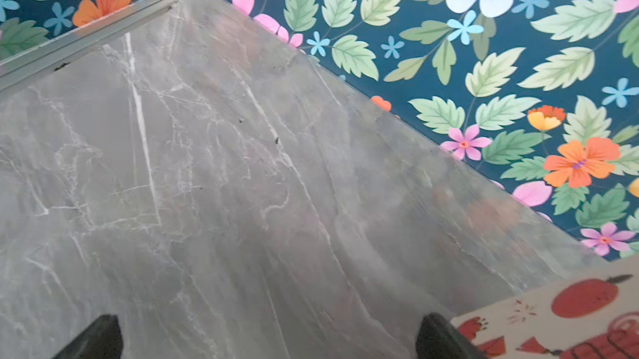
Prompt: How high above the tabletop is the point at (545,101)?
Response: 10.5 cm.

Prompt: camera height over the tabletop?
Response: 22.0 cm.

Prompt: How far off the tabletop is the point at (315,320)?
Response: 0.0 cm.

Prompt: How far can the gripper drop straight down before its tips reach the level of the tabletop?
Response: 12.3 cm.

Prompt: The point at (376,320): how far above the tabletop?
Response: 0.0 cm.

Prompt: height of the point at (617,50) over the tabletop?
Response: 18.2 cm.

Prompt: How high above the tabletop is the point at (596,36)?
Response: 18.2 cm.

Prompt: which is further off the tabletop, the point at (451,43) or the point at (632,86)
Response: The point at (632,86).

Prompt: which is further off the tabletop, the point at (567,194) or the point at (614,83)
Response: The point at (614,83).

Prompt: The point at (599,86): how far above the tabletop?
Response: 14.7 cm.

